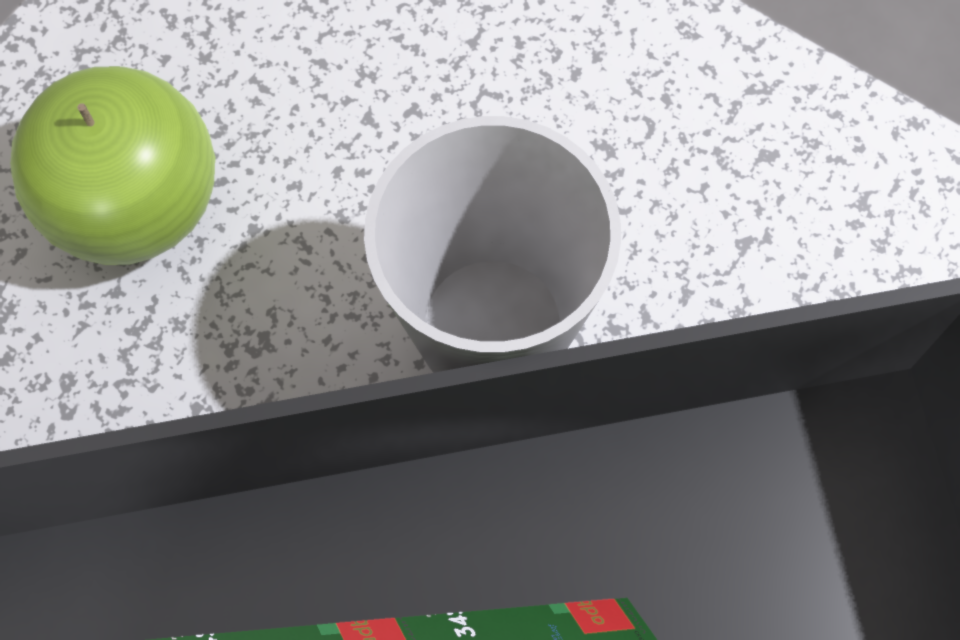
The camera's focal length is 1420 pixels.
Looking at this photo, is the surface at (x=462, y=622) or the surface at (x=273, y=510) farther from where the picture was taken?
surface at (x=273, y=510)
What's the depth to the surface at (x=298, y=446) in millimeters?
417
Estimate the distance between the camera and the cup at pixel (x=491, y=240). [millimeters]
467
